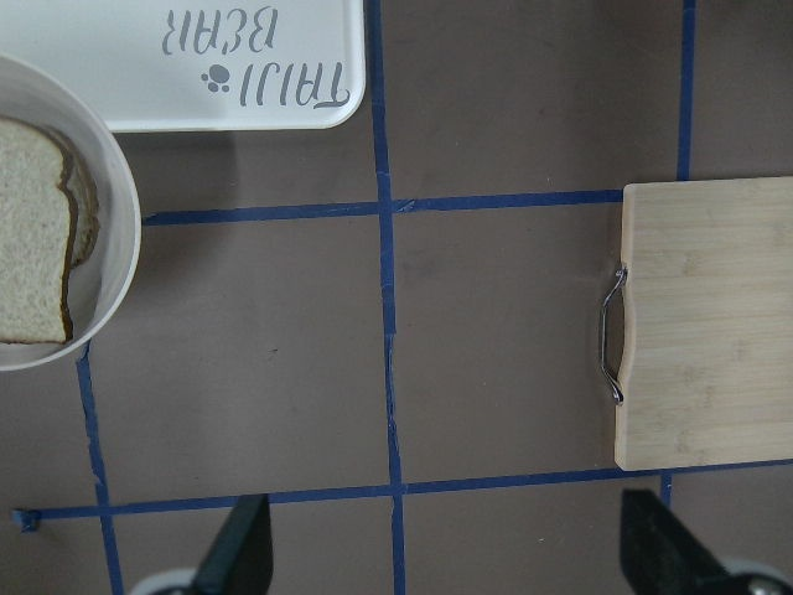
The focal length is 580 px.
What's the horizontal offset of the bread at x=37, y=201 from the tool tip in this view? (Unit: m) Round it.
Looks like 0.23 metres to the left.
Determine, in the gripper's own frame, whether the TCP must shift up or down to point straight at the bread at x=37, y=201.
The gripper should go up.
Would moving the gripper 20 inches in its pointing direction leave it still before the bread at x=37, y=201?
no
